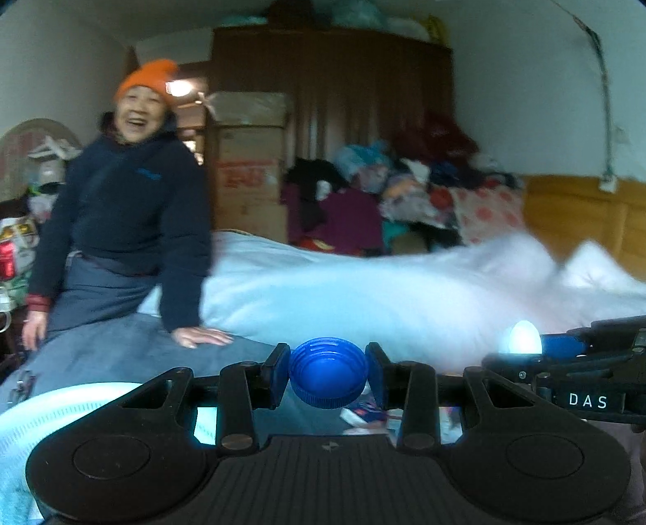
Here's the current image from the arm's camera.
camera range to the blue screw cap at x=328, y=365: 12.8 cm
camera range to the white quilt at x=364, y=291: 66.2 cm
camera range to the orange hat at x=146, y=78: 63.7 cm
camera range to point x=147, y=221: 75.2 cm
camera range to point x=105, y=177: 68.2 cm
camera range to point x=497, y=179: 160.2 cm
